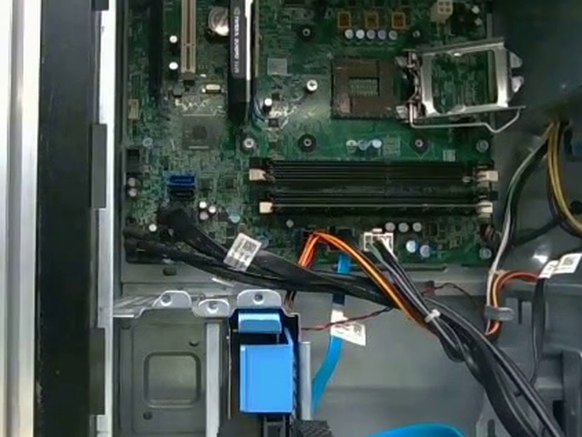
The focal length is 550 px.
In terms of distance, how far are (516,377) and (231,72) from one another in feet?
0.712

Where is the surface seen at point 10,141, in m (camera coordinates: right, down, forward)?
(-0.193, -0.053, 0.359)

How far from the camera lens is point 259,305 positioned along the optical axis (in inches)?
8.38

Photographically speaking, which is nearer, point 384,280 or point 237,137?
point 384,280

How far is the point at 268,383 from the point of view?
0.698 ft

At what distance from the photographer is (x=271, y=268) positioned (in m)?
0.289

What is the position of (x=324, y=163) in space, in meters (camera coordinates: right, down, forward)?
(0.021, -0.035, 0.360)

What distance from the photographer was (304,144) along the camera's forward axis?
0.365 metres

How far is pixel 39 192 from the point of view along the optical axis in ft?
0.622

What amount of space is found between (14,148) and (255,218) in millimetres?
173

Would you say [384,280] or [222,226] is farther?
[222,226]

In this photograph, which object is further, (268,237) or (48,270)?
(268,237)

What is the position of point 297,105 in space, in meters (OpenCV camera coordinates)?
(0.003, -0.075, 0.368)

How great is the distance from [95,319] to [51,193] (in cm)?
4.8

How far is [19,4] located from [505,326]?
1.267 feet

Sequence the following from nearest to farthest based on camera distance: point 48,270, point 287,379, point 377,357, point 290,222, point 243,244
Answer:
1. point 48,270
2. point 287,379
3. point 243,244
4. point 290,222
5. point 377,357

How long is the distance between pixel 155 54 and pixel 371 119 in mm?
149

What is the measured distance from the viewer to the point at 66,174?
192mm

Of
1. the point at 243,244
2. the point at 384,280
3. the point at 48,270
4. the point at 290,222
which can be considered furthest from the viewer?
the point at 290,222

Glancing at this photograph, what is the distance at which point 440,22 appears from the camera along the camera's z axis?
0.384 metres

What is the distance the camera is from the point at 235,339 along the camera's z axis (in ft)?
0.709

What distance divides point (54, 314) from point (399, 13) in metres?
0.297

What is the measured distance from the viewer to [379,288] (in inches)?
12.34
